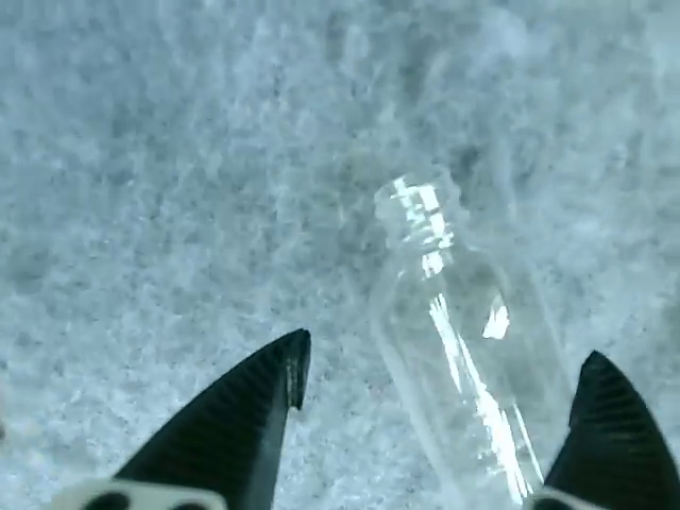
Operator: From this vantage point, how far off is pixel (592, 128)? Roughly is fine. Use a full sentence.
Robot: Pixel (592, 128) appears at a camera distance of 5 inches.
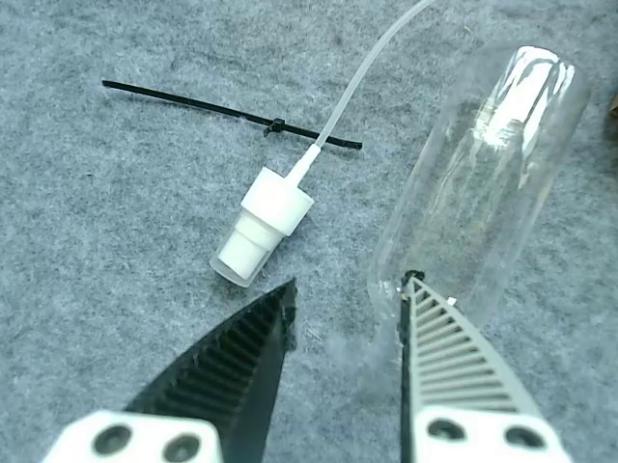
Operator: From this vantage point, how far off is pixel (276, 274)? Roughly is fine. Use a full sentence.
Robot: Pixel (276, 274) appears at a camera distance of 7 inches.
